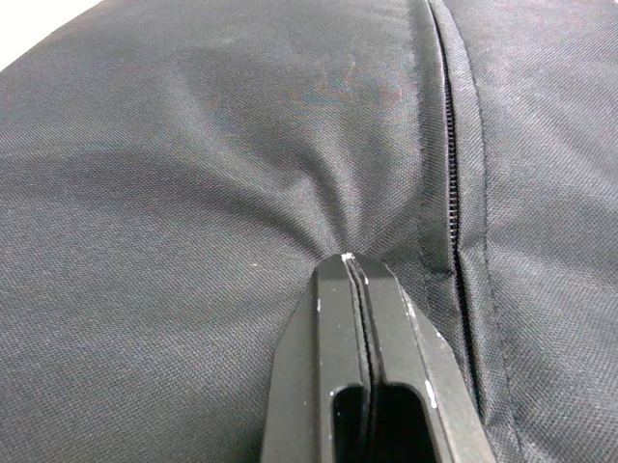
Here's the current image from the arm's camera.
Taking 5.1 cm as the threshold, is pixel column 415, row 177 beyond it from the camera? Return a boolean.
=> true
